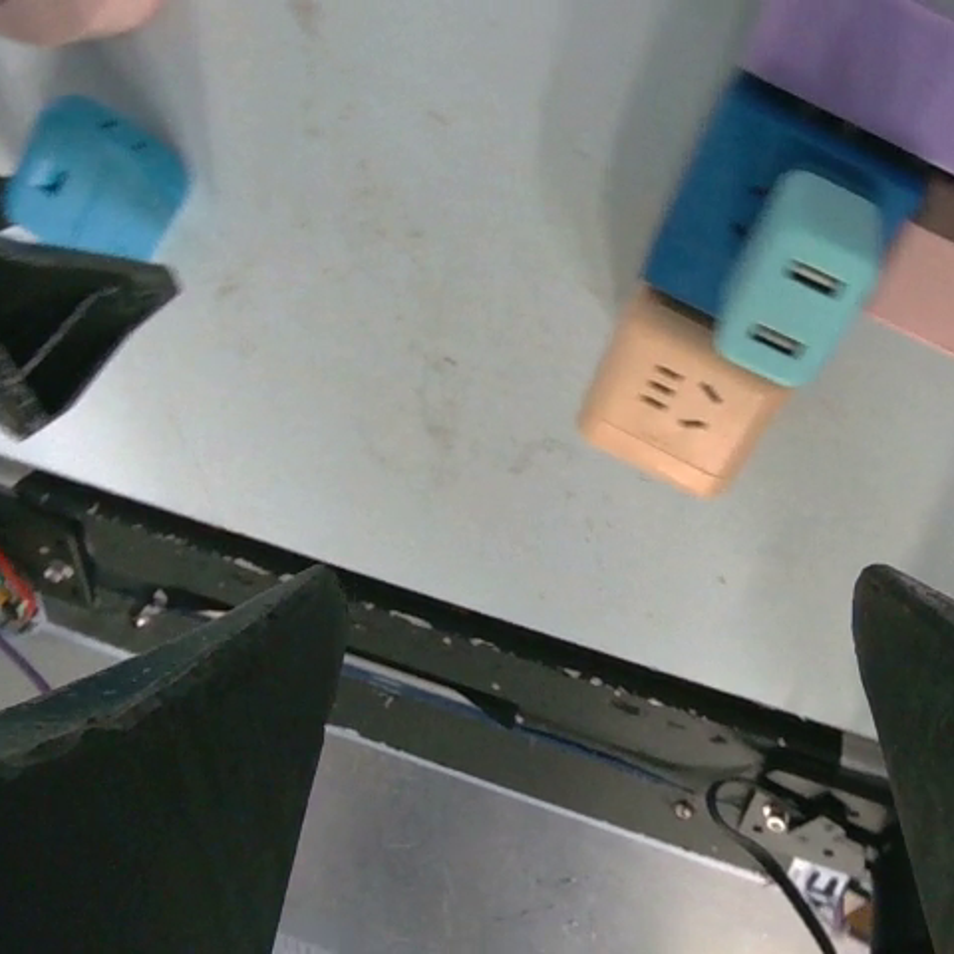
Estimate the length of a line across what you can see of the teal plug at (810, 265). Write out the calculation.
Actual size ≈ 4.9 cm
Endpoints: (758, 375), (846, 190)
Size in the image = √((846 − 758)² + (375 − 190)²) = 205 px
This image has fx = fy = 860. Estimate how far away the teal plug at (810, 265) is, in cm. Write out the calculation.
Depth = focal length × actual size ÷ size in the image = 860 × 4.9 ÷ 205 = 20.6 cm
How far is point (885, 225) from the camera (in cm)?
22.9
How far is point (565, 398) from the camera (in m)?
0.360
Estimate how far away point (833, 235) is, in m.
0.191
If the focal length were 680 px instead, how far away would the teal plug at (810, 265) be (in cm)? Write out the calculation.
Depth = focal length × actual size ÷ size in the image = 680 × 4.9 ÷ 205 = 16.3 cm
